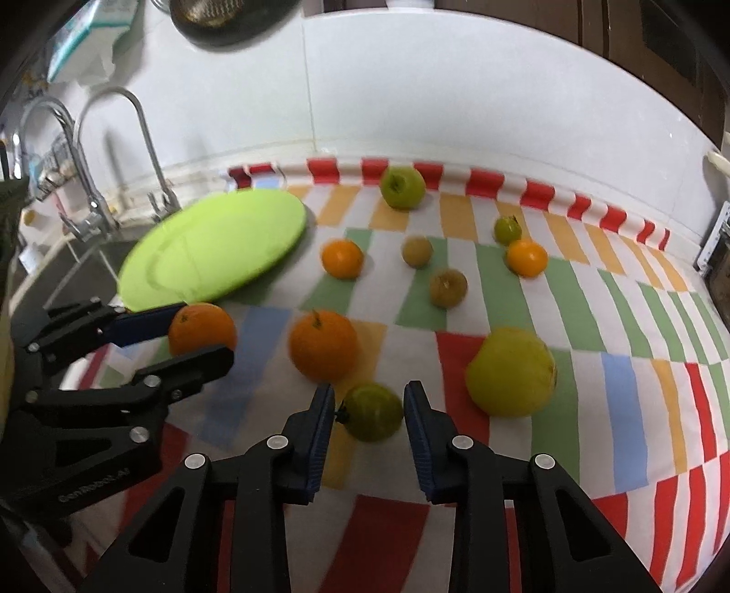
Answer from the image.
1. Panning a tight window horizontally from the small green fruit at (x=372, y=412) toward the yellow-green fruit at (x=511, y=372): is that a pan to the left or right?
Right
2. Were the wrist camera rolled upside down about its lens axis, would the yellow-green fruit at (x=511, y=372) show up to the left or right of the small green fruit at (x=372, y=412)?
Left
